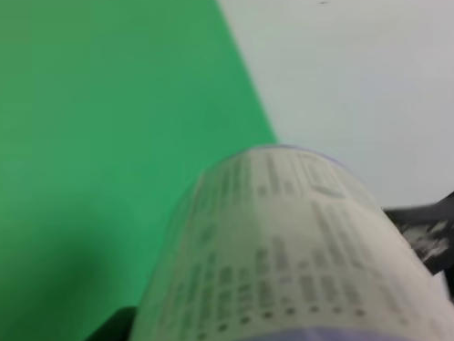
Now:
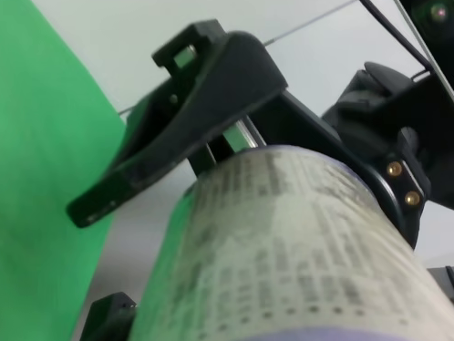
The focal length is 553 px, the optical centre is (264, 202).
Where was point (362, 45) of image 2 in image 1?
out of view
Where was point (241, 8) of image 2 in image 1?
out of view
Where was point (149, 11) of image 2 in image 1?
[368, 158]
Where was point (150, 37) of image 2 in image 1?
[364, 180]
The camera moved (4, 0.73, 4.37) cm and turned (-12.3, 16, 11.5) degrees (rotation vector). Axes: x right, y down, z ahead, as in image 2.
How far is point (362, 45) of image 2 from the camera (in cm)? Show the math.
In image 1: out of view, so can't triangulate
Depth by eye ≈ 70.8 cm
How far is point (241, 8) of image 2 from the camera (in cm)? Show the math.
In image 1: out of view, so can't triangulate
Depth by eye ≈ 65.4 cm
